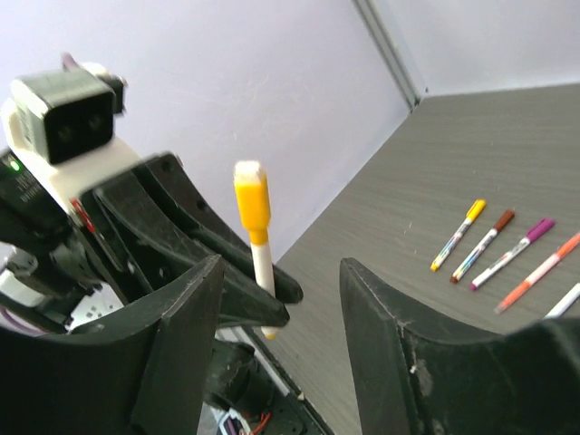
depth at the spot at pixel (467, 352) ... 4.6 cm.
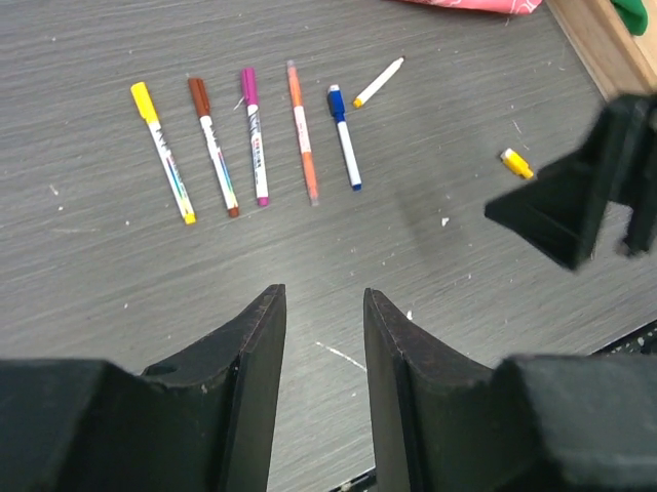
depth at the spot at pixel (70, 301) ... 33.4 cm.
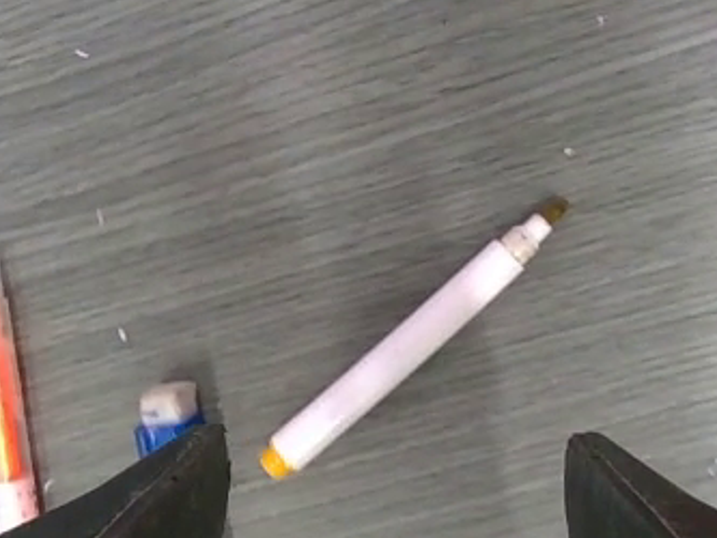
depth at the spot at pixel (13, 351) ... 20.1 cm.
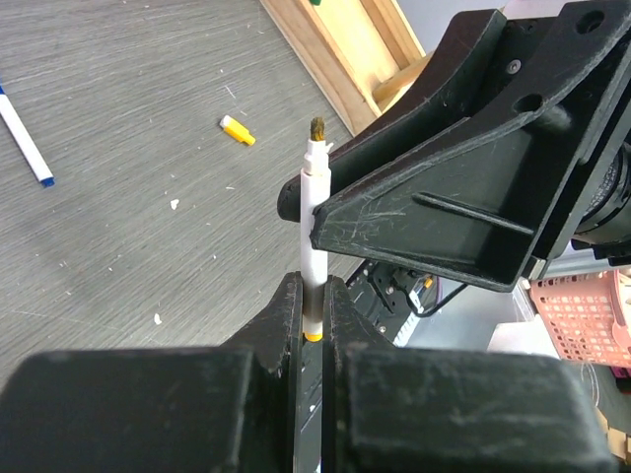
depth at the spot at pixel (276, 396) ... 4.8 cm.
